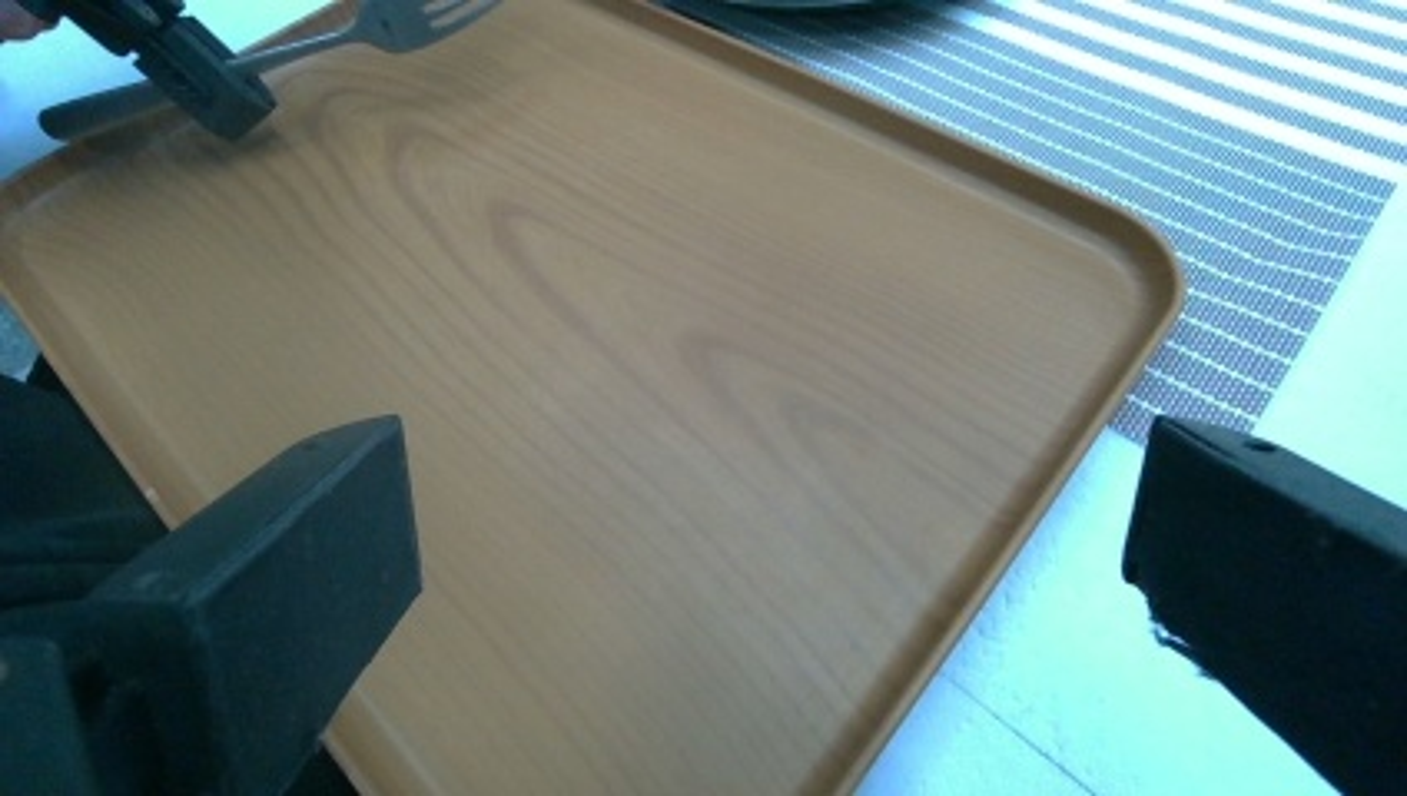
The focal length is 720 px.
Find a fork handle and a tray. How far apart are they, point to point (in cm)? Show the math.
Fork handle: pixel (91, 114), depth: about 29.5 cm
Tray: pixel (748, 336), depth: about 23.0 cm
Difference in the image plane: about 28.3 cm
Depth difference = 29.5 - 23.0 = 6.5 cm
Straight-line distance = sqrt(difference in the image plane^2 + depth difference^2) = sqrt(28.3^2 + 6.5^2) = 29.0 cm
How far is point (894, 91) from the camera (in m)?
0.295
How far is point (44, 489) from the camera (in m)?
0.224
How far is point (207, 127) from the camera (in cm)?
28.4
